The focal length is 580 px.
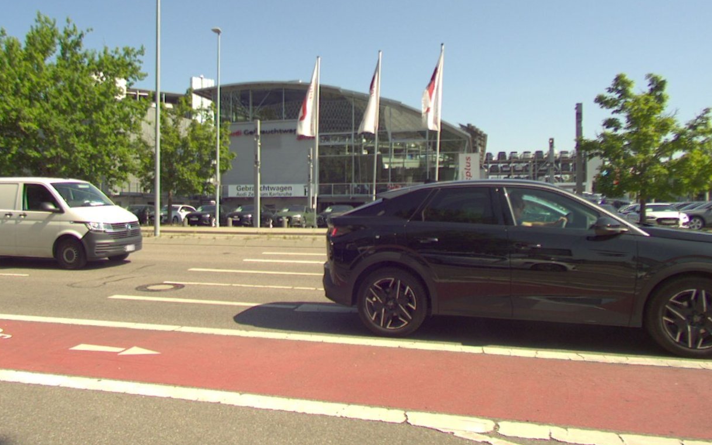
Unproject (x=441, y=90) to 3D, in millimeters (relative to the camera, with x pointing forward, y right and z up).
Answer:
(28984, 4016, 6238)

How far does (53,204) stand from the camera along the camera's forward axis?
37.6 ft

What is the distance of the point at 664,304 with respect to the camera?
19.1ft

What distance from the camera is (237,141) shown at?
50.4 m

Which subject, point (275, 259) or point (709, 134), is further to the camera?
point (709, 134)

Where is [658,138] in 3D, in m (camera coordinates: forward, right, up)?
(25.87, 12.14, 3.36)

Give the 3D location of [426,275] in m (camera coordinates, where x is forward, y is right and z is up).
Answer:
(6.38, 0.72, -0.55)

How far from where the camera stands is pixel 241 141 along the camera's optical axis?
165 ft

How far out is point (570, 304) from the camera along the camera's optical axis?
5876 millimetres

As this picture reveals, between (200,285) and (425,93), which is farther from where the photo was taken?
(425,93)

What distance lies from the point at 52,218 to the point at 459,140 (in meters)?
38.8

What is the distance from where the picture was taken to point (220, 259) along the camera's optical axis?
1382 cm

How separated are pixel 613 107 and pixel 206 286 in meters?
22.7

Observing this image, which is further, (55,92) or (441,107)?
(55,92)

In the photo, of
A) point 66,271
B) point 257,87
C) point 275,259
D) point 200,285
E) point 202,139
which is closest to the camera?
point 200,285

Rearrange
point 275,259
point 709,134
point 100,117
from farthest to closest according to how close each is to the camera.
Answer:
point 100,117
point 709,134
point 275,259

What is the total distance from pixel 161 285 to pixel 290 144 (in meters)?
40.5

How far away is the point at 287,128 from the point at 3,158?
2364 centimetres

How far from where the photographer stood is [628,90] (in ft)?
87.6

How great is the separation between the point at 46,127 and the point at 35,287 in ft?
82.7

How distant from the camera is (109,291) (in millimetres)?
9090

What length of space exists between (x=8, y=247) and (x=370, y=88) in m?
21.1

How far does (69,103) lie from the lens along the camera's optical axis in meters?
31.0
